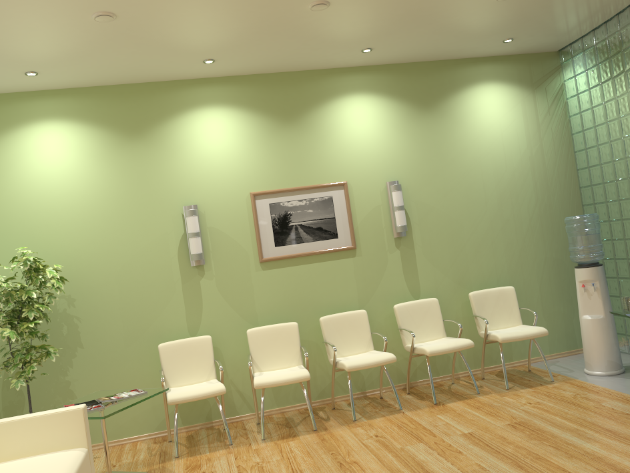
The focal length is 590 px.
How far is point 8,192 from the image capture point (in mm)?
5369

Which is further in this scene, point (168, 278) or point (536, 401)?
point (168, 278)

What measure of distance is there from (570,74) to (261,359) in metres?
4.52

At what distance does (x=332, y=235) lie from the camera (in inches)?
236

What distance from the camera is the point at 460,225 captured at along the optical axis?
6.29 metres

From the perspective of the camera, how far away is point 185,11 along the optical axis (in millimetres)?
4205

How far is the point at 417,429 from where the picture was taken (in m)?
4.74

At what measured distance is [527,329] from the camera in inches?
223

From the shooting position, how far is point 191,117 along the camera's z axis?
575cm

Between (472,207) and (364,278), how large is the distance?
1.42 metres

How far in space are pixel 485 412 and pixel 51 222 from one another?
420 centimetres

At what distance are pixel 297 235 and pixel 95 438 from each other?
8.73 ft

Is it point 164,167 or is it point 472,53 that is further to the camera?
point 472,53

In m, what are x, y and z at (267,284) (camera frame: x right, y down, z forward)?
(-0.46, 0.48, 5.83)

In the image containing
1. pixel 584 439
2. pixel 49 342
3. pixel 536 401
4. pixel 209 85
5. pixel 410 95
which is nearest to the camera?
pixel 584 439

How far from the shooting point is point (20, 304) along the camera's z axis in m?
4.76

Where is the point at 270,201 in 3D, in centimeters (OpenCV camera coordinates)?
(-44, -35, 587)

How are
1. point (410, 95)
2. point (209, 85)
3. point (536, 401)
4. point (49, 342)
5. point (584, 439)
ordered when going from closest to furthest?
point (584, 439), point (536, 401), point (49, 342), point (209, 85), point (410, 95)

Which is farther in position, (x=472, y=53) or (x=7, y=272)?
(x=472, y=53)

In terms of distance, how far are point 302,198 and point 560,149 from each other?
2976mm

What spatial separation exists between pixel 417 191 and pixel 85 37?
347 cm

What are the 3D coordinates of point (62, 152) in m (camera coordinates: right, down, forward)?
(-2.35, -0.78, 5.48)

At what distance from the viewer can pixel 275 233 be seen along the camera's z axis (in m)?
5.87
